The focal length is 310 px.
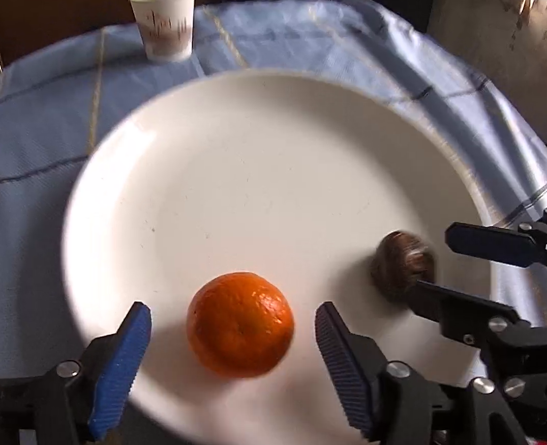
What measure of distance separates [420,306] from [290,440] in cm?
8.0

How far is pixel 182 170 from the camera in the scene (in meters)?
0.20

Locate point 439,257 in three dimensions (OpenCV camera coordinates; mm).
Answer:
(111, 22, 186)

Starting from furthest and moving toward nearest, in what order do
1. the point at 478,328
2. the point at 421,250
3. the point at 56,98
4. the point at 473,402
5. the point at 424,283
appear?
the point at 56,98
the point at 421,250
the point at 424,283
the point at 478,328
the point at 473,402

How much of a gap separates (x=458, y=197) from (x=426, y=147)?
0.152 feet

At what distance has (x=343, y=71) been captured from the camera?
321mm

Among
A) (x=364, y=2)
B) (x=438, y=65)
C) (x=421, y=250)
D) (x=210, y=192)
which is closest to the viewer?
(x=421, y=250)

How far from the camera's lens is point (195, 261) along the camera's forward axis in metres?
0.17

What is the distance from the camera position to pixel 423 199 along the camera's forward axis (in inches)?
8.28

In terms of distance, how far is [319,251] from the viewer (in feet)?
0.60

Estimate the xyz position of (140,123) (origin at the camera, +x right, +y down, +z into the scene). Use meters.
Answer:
(-0.087, -0.067, 0.188)

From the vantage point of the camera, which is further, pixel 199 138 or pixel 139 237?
pixel 199 138

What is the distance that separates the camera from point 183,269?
166 mm

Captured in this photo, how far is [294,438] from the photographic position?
10.7cm

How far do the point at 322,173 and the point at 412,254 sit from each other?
0.09 meters

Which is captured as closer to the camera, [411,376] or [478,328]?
[411,376]

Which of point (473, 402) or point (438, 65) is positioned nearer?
point (473, 402)

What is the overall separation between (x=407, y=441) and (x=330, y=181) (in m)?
0.18

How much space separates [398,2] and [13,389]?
157.1cm

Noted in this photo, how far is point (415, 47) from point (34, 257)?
20.50 inches

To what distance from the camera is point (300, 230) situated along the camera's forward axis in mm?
191

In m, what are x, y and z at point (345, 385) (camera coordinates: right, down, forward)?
(0.022, 0.047, 0.081)

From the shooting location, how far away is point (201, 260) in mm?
171
